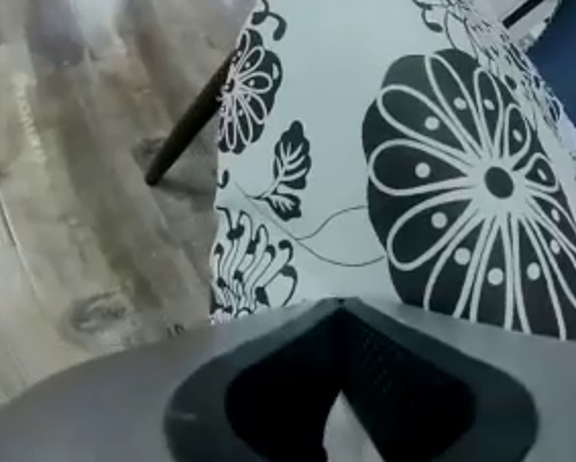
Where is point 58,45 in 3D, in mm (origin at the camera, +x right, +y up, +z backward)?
(-433, 303, -433)

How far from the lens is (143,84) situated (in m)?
0.52

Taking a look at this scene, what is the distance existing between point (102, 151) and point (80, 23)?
290 mm

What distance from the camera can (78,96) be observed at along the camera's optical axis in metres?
0.44

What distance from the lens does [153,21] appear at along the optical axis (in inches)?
21.98

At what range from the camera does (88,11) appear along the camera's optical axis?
1.564 feet

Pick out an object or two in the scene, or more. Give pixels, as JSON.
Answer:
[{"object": "cushion", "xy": [452, 180]}]

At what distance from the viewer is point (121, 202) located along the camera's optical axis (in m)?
0.45

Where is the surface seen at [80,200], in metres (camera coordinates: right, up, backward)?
(-0.305, 0.031, -0.419)

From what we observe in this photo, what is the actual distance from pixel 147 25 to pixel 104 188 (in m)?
0.39

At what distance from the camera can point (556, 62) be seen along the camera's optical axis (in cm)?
28.6

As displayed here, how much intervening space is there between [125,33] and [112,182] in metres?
0.33

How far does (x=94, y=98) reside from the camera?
18.02 inches

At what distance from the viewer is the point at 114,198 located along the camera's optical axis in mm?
448
